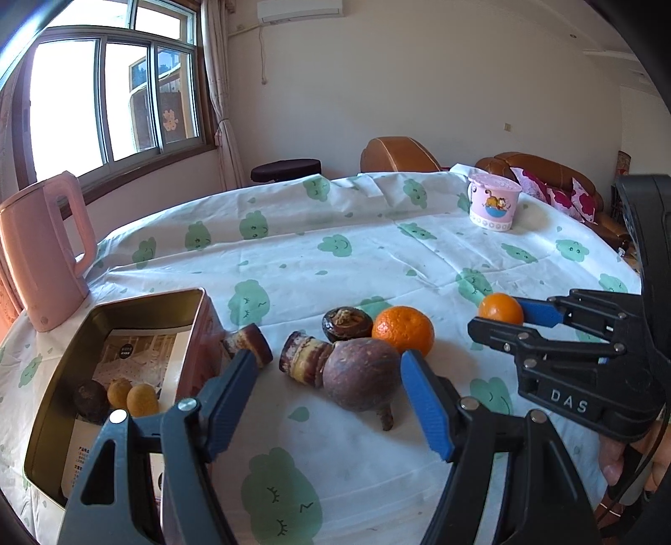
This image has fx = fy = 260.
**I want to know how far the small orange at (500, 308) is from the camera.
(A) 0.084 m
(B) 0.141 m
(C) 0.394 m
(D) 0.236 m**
B

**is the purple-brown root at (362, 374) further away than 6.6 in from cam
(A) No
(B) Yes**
A

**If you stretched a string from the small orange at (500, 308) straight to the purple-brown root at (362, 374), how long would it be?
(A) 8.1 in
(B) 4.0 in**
B

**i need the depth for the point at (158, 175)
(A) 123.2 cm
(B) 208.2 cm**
A

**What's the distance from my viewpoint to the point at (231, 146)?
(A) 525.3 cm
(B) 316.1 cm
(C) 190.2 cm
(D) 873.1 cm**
C

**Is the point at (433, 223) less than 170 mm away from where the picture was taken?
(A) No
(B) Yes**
A

